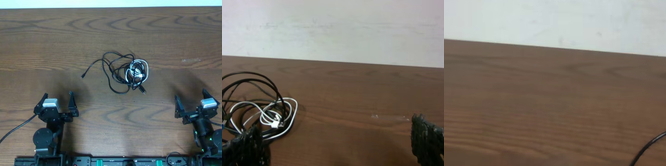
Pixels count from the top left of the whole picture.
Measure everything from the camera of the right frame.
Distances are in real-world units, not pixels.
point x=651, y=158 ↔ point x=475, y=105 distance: 28 centimeters
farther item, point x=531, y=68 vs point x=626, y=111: point x=531, y=68
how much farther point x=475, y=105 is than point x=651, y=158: 10 centimeters
